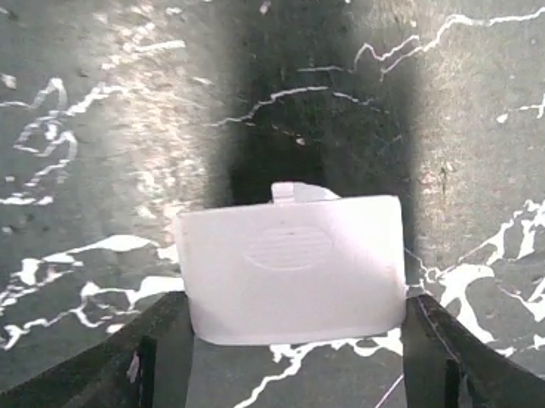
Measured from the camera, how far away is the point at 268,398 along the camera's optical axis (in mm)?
189

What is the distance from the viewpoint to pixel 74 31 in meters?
0.159

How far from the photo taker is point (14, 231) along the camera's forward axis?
0.177m

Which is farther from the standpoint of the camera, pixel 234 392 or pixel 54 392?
pixel 234 392

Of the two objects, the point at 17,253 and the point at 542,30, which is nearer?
the point at 542,30

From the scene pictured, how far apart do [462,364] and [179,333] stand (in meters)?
0.063

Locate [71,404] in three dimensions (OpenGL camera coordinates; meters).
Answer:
(-0.026, -0.026, -0.084)

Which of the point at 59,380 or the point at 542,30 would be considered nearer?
the point at 59,380

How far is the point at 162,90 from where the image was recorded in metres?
0.162

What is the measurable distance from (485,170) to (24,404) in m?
0.122

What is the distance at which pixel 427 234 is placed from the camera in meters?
0.169

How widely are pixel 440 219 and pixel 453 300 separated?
0.025 m

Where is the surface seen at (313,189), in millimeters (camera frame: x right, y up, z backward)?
(11, 3, -166)

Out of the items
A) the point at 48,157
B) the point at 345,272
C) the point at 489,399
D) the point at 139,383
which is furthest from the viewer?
the point at 48,157

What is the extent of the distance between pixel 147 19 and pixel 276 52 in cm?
3.1

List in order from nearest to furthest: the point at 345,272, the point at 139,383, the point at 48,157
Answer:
the point at 139,383 < the point at 345,272 < the point at 48,157

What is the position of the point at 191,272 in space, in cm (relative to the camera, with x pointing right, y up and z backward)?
(-1.7, -1.5, -14.1)

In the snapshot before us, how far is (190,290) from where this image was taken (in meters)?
0.142

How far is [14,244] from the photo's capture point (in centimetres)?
17.8

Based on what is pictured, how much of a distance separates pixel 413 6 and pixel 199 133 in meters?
0.061

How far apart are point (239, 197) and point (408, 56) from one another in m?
0.056

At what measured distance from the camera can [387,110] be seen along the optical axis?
0.160 m

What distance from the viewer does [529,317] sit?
175 mm
